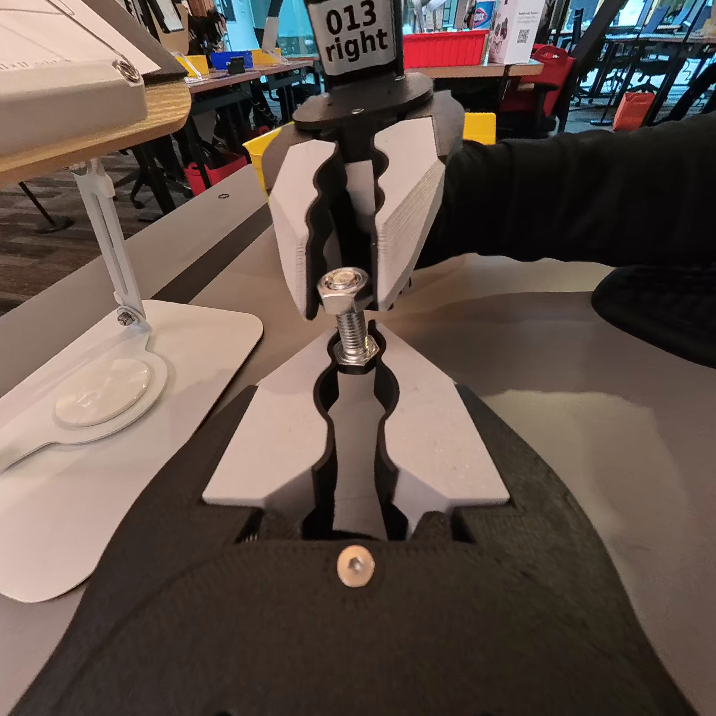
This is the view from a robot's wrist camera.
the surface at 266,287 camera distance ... 33.4 centimeters
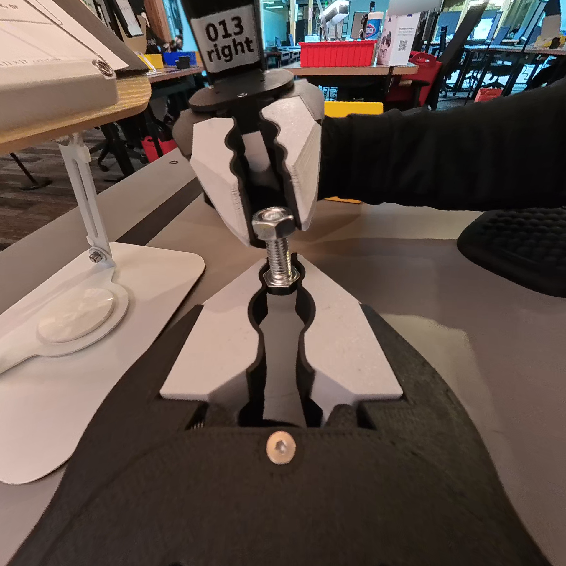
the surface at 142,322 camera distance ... 22.6 centimeters
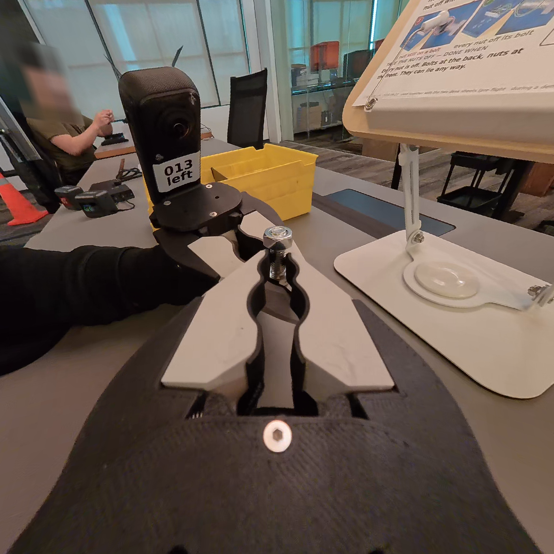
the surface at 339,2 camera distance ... 397.7 centimeters
